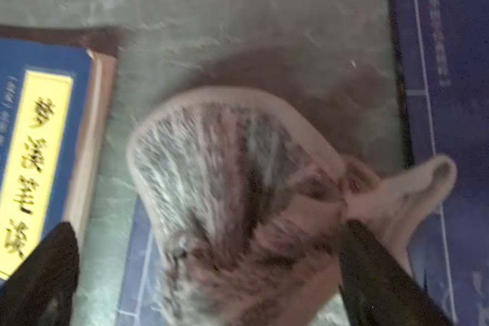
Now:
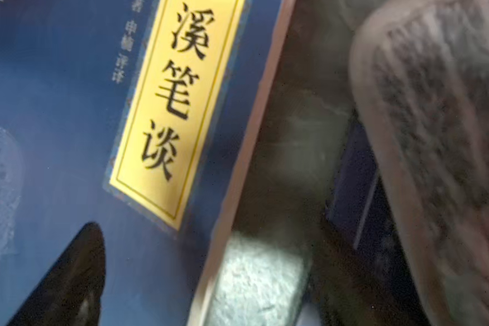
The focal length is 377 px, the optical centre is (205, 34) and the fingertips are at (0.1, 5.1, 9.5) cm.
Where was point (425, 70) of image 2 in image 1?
[158, 160]
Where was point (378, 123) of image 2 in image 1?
[147, 194]
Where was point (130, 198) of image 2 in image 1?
out of view
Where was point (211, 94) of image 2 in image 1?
[46, 195]
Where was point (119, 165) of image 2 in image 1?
out of view
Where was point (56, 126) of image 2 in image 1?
out of view
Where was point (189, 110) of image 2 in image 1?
[33, 208]
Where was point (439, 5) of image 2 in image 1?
[157, 124]
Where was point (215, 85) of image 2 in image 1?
[48, 189]
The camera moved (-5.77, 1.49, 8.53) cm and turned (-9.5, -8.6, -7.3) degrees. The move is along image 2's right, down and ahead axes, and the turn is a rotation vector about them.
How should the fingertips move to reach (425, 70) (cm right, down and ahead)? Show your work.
In image 1: (158, 160)
Lens distortion: small
Without the rotation = (158, 160) rotated by (9.5, 8.6, 7.3) degrees = (205, 90)
Shift in x = 205 − 425 = -220 px
Pixels from centre = 205 − 205 = 0 px
Depth = (focal length × move right − pixels from centre × move ahead) / shift = (377 × (-5.77) − 0 × 8.53) / (-220) = (-2175.29 − 0) / (-220) = -2175.29 / (-220) = 9.9 cm
Right of the camera = (x − centre x) × depth / focal length = (425 − 205) × 9.9 / 377 = 5.8 cm
Down from the camera = (y − centre y) × depth / focal length = (70 − 34) × 9.9 / 377 = 0.9 cm
From the fingertips = (right, down, depth) − fingertips = (5.8, 0.9, 9.9) − (0.1, 5.1, 9.5) = (5.7, -4.2, 0.4) cm
Between the fingers? no
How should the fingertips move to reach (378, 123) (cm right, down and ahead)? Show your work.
In image 1: (147, 194)
Lens distortion: small
Without the rotation = (147, 194) rotated by (9.5, 8.6, 7.3) degrees = (191, 118)
Shift in x = 191 − 378 = -187 px
Pixels from centre = 191 − 205 = -14 px
Depth = (focal length × move right − pixels from centre × move ahead) / shift = (377 × (-5.77) − (-14) × 8.53) / (-187) = (-2175.29 − (-119.42)) / (-187) = -2055.87 / (-187) = 11.0 cm
Right of the camera ≈ 5.1 cm
Down from the camera ≈ 2.4 cm
From the fingertips = (right, down, depth) − fingertips = (5.1, 2.4, 11.0) − (0.1, 5.1, 9.5) = (5.0, -2.7, 1.5) cm
Between the fingers? no
